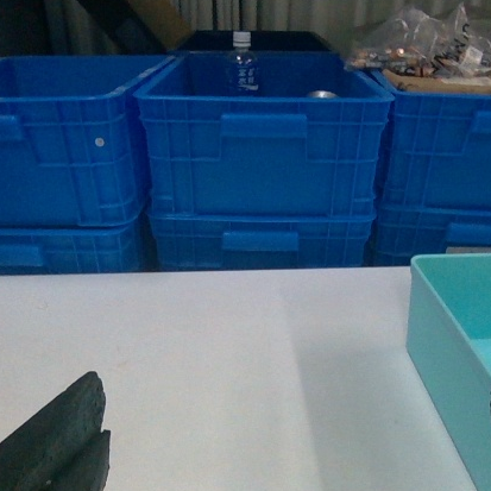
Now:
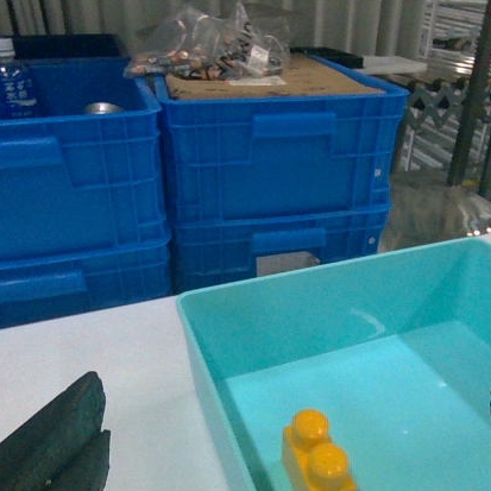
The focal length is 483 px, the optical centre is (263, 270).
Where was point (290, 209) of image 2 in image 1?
out of view
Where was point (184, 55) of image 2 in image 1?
[401, 52]
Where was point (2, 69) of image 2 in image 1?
[238, 58]
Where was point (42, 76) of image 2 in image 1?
[265, 66]
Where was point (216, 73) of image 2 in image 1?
[430, 70]
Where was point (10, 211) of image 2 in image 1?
[253, 173]
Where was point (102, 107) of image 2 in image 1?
[322, 95]
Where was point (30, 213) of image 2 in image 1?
[268, 177]
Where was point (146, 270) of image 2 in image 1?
[350, 242]
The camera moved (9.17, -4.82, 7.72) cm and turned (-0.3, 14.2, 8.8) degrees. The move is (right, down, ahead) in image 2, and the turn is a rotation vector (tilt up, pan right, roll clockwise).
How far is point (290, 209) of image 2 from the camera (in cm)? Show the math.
Same point in image 1: out of view, so can't triangulate
Estimated depth ~ 66.1 cm
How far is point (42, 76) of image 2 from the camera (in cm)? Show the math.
Same point in image 1: (265, 66)
Lens distortion: small
With the camera's turn undone = (265, 66) rotated by (0.3, -14.2, -8.8) degrees = (110, 67)
Parallax in x = 110 - 42 = 68 px
Pixels from centre = 110 - 263 = -153 px
Depth = (focal length * move right - pixels from centre * move ahead) / parallax = (483 * 9.17 - (-153) * 7.72) / 68 = (4429.11 - (-1181.16)) / 68 = 5610.27 / 68 = 82.5 cm
